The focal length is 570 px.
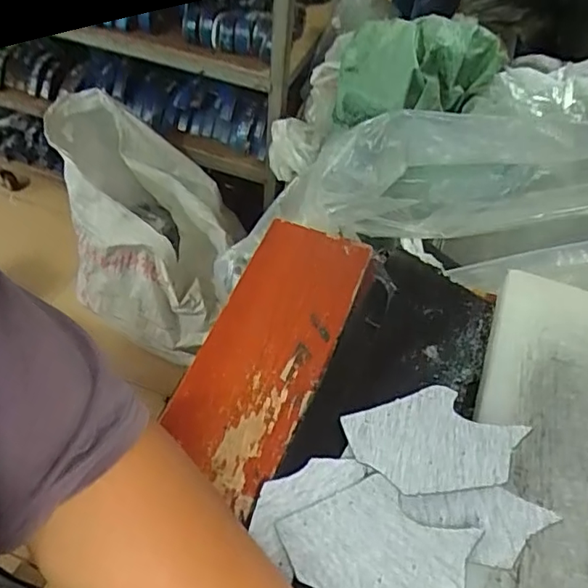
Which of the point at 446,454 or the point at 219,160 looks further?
the point at 219,160

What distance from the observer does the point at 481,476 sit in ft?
1.384

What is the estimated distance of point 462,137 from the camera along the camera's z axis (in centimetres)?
66.3

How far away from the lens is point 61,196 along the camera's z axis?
5.546 feet

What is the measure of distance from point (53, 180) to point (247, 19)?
0.825 meters

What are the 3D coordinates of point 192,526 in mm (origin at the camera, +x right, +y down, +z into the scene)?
(-57, 132, 325)

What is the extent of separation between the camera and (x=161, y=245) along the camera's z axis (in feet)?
4.125

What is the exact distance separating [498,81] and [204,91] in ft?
2.317

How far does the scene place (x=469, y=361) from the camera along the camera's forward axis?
1.761 feet

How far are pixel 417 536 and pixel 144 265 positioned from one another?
994 millimetres

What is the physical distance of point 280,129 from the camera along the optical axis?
3.716 ft

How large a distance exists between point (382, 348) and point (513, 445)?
13.8cm

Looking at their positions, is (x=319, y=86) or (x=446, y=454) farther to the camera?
(x=319, y=86)

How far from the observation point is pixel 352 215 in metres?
0.783

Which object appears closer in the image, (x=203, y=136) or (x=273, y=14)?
(x=273, y=14)

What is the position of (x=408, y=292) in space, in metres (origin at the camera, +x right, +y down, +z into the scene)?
(0.110, -0.001, 0.552)

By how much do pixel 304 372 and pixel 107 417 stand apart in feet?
0.675

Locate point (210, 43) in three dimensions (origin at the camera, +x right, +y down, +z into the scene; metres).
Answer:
(-0.182, -0.548, 1.258)

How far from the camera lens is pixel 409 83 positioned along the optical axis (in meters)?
1.034

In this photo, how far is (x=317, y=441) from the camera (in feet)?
1.513

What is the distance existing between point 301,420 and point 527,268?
0.270 m

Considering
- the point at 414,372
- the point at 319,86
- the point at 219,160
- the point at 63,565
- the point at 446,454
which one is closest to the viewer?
the point at 63,565

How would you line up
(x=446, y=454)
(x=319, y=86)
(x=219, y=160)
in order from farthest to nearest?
(x=219, y=160), (x=319, y=86), (x=446, y=454)
